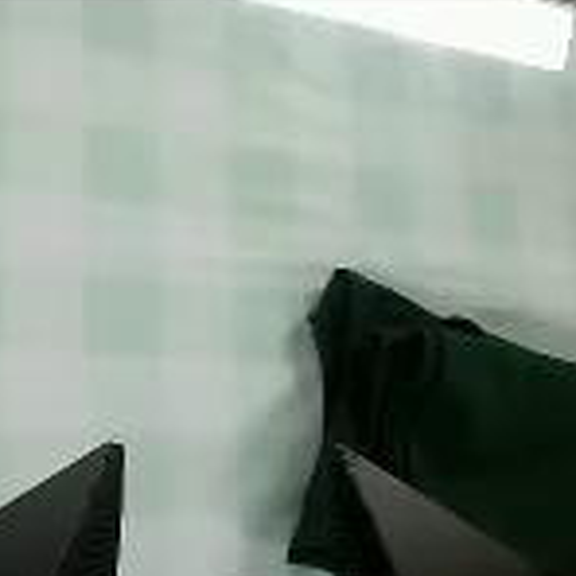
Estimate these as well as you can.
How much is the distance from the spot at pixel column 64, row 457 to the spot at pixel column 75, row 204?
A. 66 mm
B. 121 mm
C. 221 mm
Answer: B
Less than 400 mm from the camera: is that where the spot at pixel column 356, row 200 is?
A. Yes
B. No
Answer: B
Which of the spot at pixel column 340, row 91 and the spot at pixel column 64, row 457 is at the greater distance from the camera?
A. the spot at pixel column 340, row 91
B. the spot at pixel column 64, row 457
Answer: A
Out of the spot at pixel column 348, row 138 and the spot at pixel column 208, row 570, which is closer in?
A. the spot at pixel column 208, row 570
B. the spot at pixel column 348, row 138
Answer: A
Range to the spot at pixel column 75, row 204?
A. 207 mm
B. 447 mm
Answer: B
